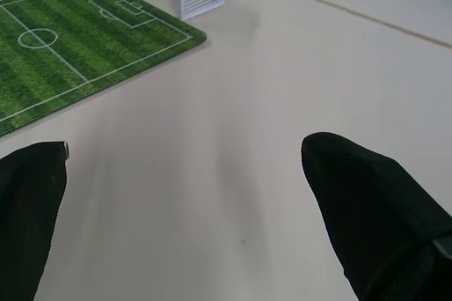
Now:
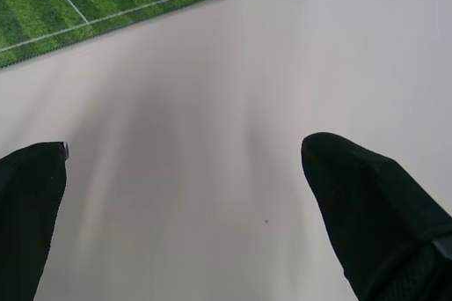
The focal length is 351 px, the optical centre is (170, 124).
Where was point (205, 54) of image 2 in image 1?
[192, 97]
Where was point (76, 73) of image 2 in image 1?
[85, 125]
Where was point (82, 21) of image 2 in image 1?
[83, 81]
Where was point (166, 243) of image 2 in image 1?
[187, 255]
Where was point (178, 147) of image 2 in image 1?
[182, 177]
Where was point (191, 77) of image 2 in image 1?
[183, 118]
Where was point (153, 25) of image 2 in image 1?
[144, 77]
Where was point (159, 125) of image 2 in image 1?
[164, 161]
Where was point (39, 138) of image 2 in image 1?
hidden
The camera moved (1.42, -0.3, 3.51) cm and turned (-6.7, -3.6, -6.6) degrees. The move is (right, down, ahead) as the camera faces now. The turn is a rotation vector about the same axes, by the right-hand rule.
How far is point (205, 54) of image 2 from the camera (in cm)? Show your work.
Same point in image 1: (192, 97)
Lens distortion: small
Without the rotation = (192, 97) rotated by (6.7, 3.6, 6.6) degrees = (220, 59)
Parallax in x = 220 - 205 = 15 px
Pixels from centre = 220 - 170 = 50 px
Depth = (focal length · move right - pixels from centre · move ahead) / parallax = (351 · 1.42 - 50 · 3.51) / 15 = (498.42 - 175.5) / 15 = 322.92 / 15 = 21.5 cm
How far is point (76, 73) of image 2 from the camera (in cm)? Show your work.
Same point in image 1: (85, 125)
Lens distortion: small
Without the rotation = (85, 125) rotated by (6.7, 3.6, 6.6) degrees = (110, 76)
Parallax in x = 110 - 76 = 34 px
Pixels from centre = 110 - 170 = -60 px
Depth = (focal length · move right - pixels from centre · move ahead) / parallax = (351 · 1.42 - (-60) · 3.51) / 34 = (498.42 - (-210.6)) / 34 = 709.02 / 34 = 20.9 cm
